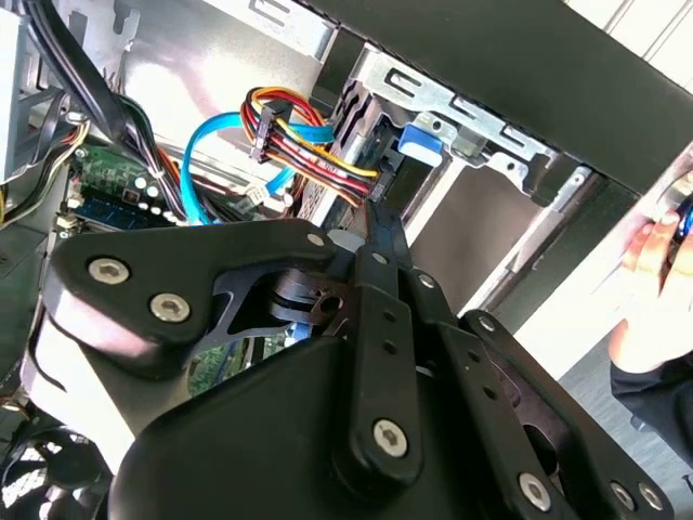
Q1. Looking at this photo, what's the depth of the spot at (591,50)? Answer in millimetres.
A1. The z-distance from the camera to the spot at (591,50) is 134mm.

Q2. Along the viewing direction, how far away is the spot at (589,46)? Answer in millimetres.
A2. The distance between the lens and the spot at (589,46) is 133mm.

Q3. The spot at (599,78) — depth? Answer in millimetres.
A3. The distance from the camera to the spot at (599,78) comes out to 139mm.

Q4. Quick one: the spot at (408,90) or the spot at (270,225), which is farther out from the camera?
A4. Of the spot at (270,225) and the spot at (408,90), the more distant from the viewpoint is the spot at (408,90).

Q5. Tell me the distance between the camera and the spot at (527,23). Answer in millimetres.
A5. From the viewpoint of this photo, the spot at (527,23) is 129mm away.

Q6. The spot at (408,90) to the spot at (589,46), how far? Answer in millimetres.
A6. Between the spot at (408,90) and the spot at (589,46), the distance is 58mm.

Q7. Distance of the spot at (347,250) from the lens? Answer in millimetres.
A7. The spot at (347,250) appears at a camera distance of 126mm.

